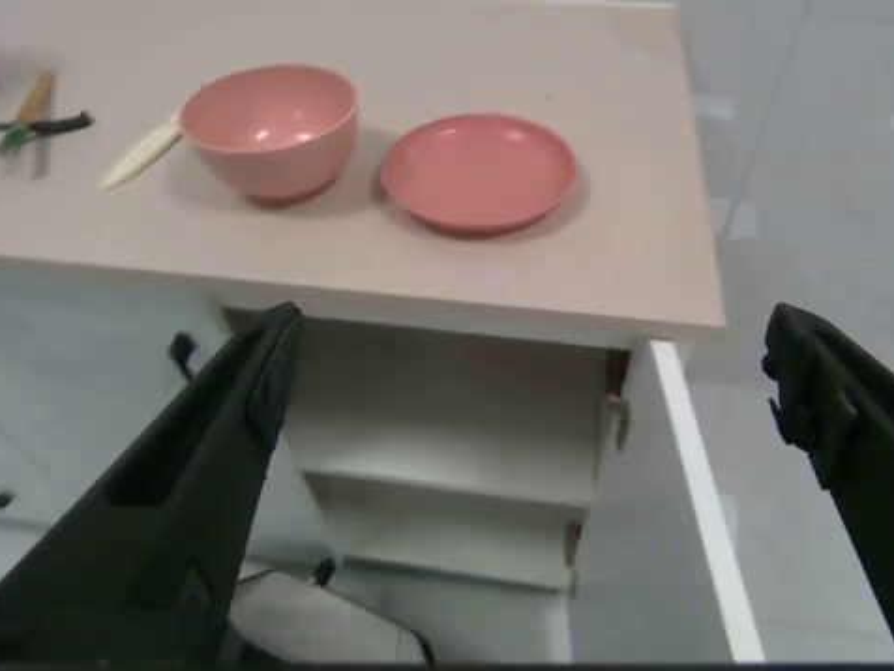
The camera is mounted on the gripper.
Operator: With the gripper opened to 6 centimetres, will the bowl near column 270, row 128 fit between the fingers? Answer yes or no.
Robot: no
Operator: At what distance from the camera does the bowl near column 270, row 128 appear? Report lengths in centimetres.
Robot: 55.1
